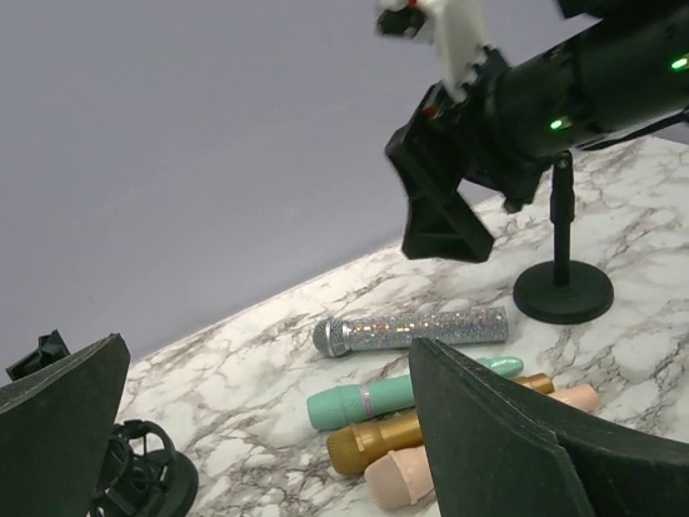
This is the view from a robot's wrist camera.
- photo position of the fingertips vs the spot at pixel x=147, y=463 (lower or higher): Higher
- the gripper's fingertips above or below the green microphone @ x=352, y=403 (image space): Above
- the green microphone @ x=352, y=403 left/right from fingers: Right: 7.1 centimetres
